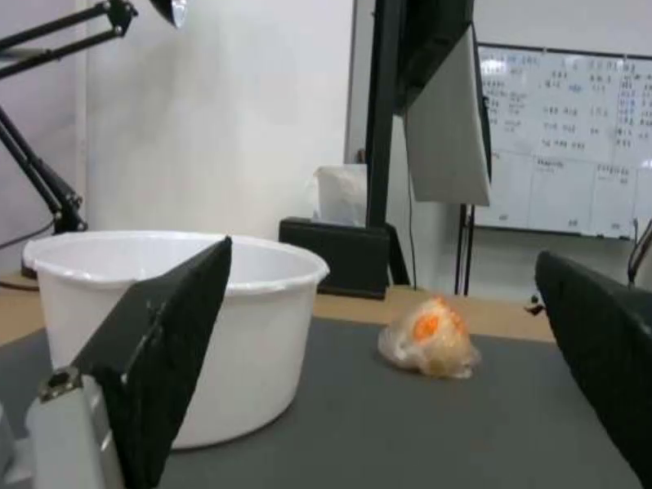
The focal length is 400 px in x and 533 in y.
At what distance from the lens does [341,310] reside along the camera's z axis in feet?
2.088

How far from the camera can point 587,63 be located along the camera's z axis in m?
2.601

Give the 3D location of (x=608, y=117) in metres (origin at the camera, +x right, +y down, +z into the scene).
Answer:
(1.953, -0.663, 2.616)

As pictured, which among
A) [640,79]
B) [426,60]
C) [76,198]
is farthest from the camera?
[640,79]

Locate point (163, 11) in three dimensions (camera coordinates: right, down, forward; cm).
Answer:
(-26.7, -28.8, 67.6)

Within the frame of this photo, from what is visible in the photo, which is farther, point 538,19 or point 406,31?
point 538,19

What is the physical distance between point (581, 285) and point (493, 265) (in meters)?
3.044

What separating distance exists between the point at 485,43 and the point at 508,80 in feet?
0.799

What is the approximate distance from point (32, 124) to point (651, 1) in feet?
11.609

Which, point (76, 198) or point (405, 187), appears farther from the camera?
point (405, 187)

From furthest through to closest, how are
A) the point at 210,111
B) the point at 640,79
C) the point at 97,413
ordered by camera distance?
the point at 640,79, the point at 210,111, the point at 97,413

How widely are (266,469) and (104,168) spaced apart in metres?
0.779

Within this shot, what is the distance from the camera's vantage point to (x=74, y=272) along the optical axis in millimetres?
250

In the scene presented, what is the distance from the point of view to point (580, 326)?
0.102 meters

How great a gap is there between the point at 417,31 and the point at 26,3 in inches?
31.68

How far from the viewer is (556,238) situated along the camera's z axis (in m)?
2.794

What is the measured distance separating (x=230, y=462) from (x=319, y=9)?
0.728 m

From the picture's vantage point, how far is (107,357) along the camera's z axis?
81 mm

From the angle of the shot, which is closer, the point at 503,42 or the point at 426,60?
the point at 426,60

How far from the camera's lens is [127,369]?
7.8cm

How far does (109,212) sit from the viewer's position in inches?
34.45

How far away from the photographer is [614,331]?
0.090m

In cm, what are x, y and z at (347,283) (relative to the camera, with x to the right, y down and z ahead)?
(4.1, 5.4, 72.5)
